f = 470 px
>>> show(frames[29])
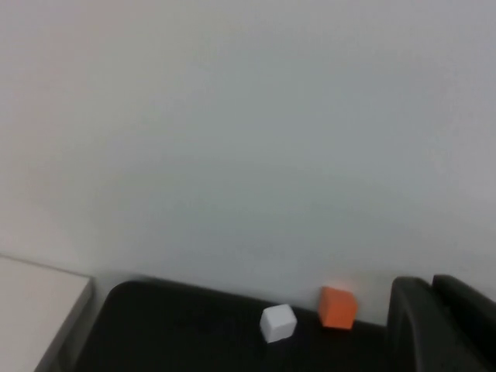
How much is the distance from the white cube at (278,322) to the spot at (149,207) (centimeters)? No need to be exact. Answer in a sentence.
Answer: The white cube at (278,322) and the spot at (149,207) are 21 cm apart.
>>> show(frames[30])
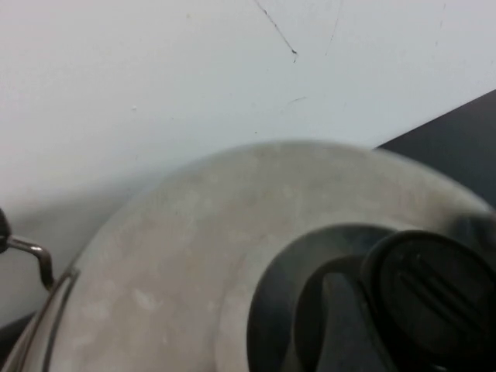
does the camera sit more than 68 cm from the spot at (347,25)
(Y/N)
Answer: N
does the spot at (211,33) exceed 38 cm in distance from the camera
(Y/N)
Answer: N
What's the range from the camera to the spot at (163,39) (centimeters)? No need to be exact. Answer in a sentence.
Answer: The picture puts the spot at (163,39) at a depth of 27 cm.
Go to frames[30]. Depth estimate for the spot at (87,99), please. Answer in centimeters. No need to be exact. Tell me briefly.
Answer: The depth of the spot at (87,99) is 27 cm.
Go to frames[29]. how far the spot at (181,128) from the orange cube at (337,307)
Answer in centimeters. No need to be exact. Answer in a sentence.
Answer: In the real scene, the spot at (181,128) and the orange cube at (337,307) are separated by 30 cm, point to point.
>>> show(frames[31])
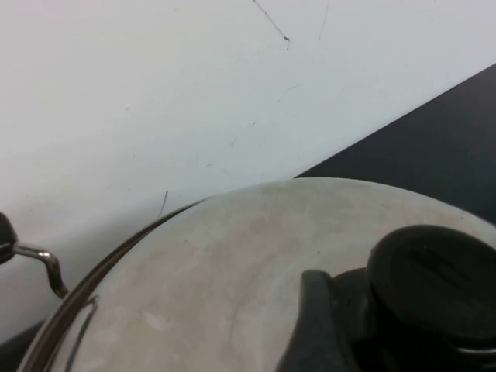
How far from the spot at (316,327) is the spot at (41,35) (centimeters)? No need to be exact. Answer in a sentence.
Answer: The spot at (41,35) and the spot at (316,327) are 21 cm apart.
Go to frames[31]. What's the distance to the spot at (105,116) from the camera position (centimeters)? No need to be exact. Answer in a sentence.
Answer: The camera sees the spot at (105,116) at a depth of 27 cm.
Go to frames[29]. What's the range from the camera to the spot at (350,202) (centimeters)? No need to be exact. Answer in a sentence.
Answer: The spot at (350,202) lies at roughly 52 cm from the camera.
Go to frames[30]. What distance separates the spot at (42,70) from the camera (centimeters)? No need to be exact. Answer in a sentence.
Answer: The range from the camera to the spot at (42,70) is 24 cm.
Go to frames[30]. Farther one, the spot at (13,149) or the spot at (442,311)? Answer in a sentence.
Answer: Of the pair the spot at (13,149) and the spot at (442,311), the one farther out is the spot at (13,149).
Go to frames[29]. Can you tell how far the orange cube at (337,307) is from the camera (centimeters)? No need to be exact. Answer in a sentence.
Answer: The orange cube at (337,307) is at a depth of 60 cm.
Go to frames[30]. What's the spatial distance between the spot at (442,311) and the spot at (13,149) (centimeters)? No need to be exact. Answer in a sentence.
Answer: From the spot at (442,311) to the spot at (13,149) it is 23 cm.
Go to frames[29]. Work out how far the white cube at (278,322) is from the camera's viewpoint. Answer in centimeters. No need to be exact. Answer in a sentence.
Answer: The distance from the camera to the white cube at (278,322) is 57 cm.
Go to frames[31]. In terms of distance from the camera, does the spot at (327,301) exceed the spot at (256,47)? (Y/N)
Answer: N
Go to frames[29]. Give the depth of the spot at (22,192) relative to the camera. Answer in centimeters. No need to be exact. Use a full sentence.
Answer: The distance from the camera to the spot at (22,192) comes out to 60 cm.
